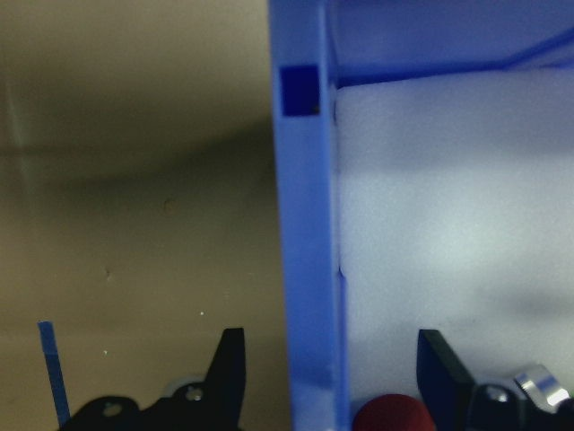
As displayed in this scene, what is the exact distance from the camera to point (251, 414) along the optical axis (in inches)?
9.86

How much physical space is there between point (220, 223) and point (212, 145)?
4.4 cm

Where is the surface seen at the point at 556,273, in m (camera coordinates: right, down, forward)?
(0.130, 0.028, 0.202)

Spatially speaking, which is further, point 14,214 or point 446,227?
point 14,214

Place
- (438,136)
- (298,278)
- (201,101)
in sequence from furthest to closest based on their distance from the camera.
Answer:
1. (201,101)
2. (438,136)
3. (298,278)

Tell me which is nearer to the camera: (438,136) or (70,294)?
(438,136)

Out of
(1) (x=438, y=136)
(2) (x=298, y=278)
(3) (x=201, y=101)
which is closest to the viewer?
(2) (x=298, y=278)

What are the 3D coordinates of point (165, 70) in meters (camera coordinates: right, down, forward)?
(-0.068, -0.079, 0.224)

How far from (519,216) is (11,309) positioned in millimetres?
297

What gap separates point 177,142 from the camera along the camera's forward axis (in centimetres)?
22.9

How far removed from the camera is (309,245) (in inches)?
3.72

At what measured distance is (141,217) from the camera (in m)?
0.239

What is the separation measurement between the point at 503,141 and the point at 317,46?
145 millimetres

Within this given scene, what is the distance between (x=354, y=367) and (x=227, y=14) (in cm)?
19.6

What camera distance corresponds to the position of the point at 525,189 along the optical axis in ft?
0.649

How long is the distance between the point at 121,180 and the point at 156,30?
0.083 m

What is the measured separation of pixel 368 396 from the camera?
0.221 meters

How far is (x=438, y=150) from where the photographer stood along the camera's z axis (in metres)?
0.200

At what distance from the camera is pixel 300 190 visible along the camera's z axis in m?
0.092

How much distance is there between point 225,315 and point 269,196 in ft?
0.247

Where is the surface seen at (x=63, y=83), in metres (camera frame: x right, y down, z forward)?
(-0.127, -0.074, 0.232)

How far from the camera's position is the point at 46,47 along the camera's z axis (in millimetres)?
229

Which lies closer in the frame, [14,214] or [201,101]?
[201,101]
